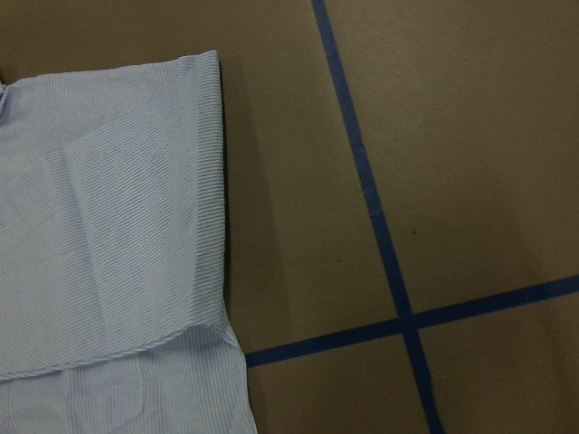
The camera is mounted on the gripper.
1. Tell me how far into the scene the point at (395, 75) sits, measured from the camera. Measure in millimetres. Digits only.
314
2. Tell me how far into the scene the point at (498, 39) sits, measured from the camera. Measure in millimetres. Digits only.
302
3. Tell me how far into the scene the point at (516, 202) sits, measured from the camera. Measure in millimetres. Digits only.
278
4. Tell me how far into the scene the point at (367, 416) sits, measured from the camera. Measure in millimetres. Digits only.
273
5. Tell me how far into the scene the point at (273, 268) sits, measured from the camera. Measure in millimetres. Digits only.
306
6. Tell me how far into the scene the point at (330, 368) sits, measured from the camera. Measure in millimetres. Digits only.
284
